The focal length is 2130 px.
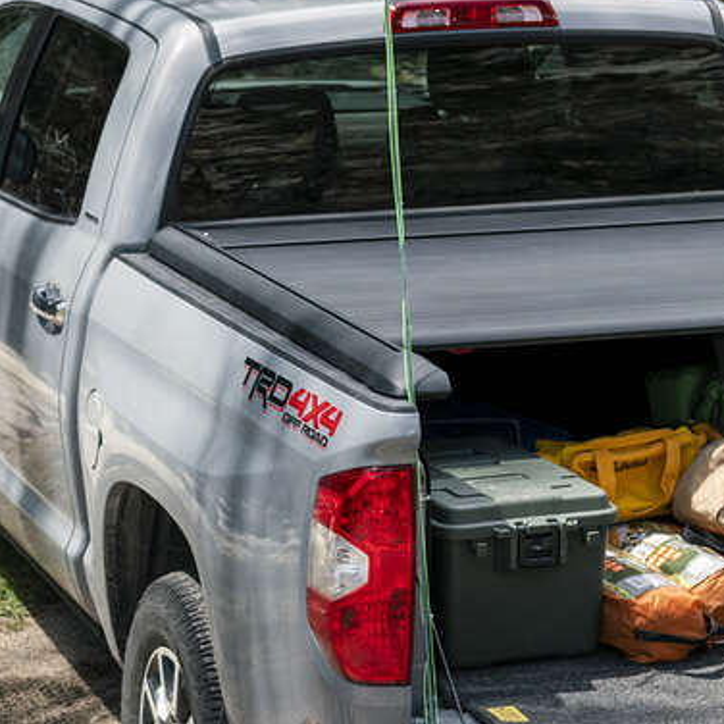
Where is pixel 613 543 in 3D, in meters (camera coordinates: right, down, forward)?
(0.51, 0.37, 4.30)

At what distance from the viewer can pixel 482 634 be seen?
12.7 ft

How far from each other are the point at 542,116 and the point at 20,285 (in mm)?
1373

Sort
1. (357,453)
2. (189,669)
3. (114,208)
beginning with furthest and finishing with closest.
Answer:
(114,208) > (189,669) > (357,453)

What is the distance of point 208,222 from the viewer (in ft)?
16.7

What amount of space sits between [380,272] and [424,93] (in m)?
0.82

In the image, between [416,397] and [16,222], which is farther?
[16,222]

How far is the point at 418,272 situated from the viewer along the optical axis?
4748 mm

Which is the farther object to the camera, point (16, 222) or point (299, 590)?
point (16, 222)

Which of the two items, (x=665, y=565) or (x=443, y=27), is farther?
(x=443, y=27)

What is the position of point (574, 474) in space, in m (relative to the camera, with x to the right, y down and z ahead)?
(0.41, 0.22, 4.12)

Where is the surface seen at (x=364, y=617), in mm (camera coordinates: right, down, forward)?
(5, 430, 3603)

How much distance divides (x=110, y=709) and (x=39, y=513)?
0.85 meters

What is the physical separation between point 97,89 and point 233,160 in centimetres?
50

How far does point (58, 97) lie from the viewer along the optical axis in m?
5.61

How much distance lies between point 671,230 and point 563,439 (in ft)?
2.68

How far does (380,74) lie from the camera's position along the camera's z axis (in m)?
5.38

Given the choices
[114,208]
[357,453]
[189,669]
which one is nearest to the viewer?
[357,453]

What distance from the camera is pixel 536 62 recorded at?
5428mm

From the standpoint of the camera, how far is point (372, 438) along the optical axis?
3516 millimetres

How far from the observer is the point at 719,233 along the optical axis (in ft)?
17.2

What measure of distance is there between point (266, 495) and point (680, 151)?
226cm

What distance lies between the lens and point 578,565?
3.90 meters
